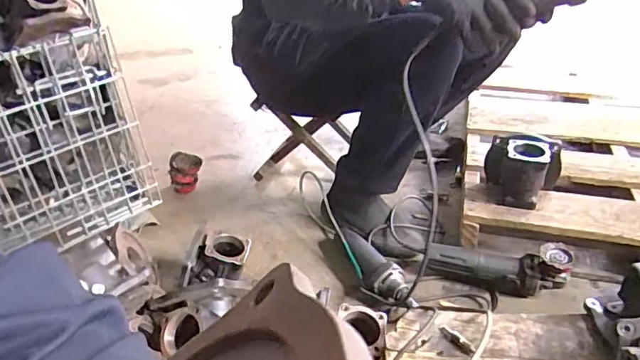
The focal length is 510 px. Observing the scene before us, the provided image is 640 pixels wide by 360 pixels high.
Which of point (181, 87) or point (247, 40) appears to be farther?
point (181, 87)

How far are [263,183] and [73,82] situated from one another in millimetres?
574

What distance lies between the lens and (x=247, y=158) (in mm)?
1548

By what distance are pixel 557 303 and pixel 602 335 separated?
0.829ft

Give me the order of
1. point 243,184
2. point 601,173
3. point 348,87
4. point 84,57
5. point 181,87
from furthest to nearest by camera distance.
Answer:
1. point 181,87
2. point 243,184
3. point 601,173
4. point 348,87
5. point 84,57

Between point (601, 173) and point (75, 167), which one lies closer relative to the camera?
point (75, 167)

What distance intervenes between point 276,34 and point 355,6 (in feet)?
0.980

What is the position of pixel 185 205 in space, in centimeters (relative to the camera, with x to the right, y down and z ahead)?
(-36.1, 6.9, 137.3)

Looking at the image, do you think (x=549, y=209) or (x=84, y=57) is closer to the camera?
(x=84, y=57)

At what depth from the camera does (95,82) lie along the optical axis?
1000 millimetres

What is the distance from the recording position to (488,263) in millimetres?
1043

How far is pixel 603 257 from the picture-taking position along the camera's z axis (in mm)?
1160

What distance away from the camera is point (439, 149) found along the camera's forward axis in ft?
5.039

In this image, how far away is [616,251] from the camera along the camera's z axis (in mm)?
1180

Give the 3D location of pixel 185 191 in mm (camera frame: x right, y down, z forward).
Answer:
(-365, 32, 1397)

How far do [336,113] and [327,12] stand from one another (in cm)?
26.8

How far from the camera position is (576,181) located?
1.257 metres

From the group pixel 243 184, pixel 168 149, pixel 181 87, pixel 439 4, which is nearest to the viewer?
pixel 439 4

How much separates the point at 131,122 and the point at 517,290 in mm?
865

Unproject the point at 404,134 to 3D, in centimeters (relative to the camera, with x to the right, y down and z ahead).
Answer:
(16.7, -8.8, 100.6)

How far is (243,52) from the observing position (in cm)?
120.2

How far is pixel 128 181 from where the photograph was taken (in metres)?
1.144

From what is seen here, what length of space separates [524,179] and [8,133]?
101.4cm
